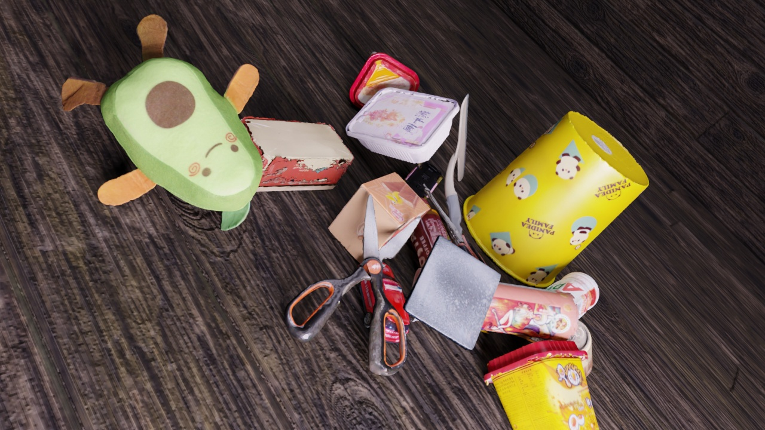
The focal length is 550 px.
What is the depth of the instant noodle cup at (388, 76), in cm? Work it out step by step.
Edges: (352, 85), (419, 84)
True span across the line of sight ≈ 13.7 cm
Span in the image = √((419 - 352)² + (85 - 84)²) = 67 px
Depth = focal length × true span / span in the image = 550 × 13.7 / 67 = 112.5 cm
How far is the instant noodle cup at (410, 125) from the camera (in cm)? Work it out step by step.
Edges: (358, 111), (448, 135)
True span across the line of sight ≈ 16.3 cm
Span in the image = √((448 - 358)² + (135 - 111)²) = 93 px
Depth = focal length × true span / span in the image = 550 × 16.3 / 93 = 96.4 cm
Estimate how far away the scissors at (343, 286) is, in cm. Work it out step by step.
Edges: (369, 196), (304, 340)
True span across the line of sight ≈ 18.8 cm
Span in the image = √((369 - 304)² + (340 - 196)²) = 158 px
Depth = focal length × true span / span in the image = 550 × 18.8 / 158 = 65.4 cm
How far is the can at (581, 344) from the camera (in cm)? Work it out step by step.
Edges: (578, 321), (587, 375)
True span across the line of sight ≈ 8.2 cm
Span in the image = √((587 - 578)² + (375 - 321)²) = 55 px
Depth = focal length × true span / span in the image = 550 × 8.2 / 55 = 82.0 cm
